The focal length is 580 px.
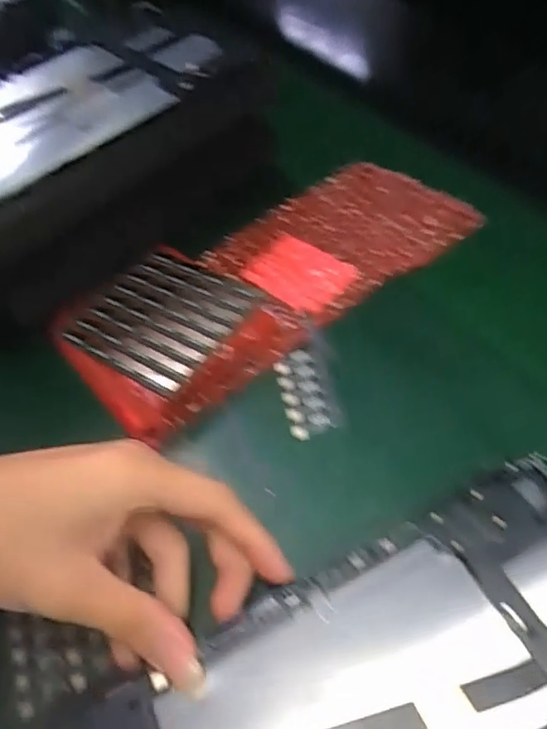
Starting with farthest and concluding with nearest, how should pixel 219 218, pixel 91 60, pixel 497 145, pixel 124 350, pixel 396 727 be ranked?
pixel 497 145 → pixel 219 218 → pixel 91 60 → pixel 124 350 → pixel 396 727

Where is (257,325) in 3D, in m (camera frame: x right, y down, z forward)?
(-0.010, -0.025, 0.368)

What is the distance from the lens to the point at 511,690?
0.709 ft

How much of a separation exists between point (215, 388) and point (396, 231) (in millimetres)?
193

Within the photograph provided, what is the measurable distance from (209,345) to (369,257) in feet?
0.45

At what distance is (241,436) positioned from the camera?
0.34m

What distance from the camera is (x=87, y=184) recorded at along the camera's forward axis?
339 millimetres

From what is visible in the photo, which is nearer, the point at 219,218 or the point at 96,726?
the point at 96,726

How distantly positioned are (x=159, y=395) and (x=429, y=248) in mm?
219

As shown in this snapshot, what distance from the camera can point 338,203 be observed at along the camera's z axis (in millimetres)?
463

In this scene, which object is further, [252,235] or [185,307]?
[252,235]

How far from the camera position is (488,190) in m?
1.02

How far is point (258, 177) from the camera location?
0.56m

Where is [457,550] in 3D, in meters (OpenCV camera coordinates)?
(0.080, 0.081, 0.251)

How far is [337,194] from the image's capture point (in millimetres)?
467

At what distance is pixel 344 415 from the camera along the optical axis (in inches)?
13.09

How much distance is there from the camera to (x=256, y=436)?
13.23 inches

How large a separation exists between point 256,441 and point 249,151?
0.29 m

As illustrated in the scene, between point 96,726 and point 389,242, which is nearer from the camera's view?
point 96,726

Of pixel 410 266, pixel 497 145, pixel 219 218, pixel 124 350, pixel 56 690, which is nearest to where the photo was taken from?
pixel 56 690

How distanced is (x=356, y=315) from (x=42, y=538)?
0.23m

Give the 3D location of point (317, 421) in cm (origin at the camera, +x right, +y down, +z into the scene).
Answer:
(2.5, 3.3, 33.5)
